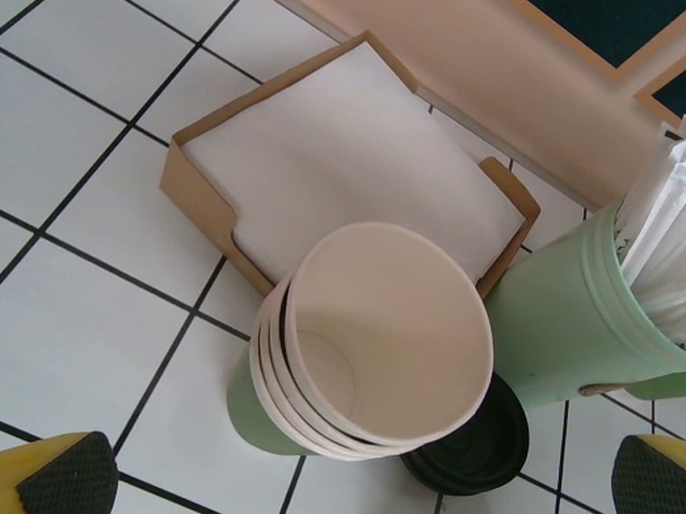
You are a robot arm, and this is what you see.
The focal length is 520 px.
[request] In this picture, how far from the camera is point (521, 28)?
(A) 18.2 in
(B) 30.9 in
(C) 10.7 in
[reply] (A) 18.2 in
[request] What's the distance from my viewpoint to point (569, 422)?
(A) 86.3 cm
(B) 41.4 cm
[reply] (B) 41.4 cm
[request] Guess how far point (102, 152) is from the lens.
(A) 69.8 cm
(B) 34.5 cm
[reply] (B) 34.5 cm
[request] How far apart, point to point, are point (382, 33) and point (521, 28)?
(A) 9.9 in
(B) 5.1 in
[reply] (B) 5.1 in
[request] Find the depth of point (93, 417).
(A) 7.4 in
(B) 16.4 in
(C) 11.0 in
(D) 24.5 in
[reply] (C) 11.0 in
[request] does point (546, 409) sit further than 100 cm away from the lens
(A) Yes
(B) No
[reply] (B) No
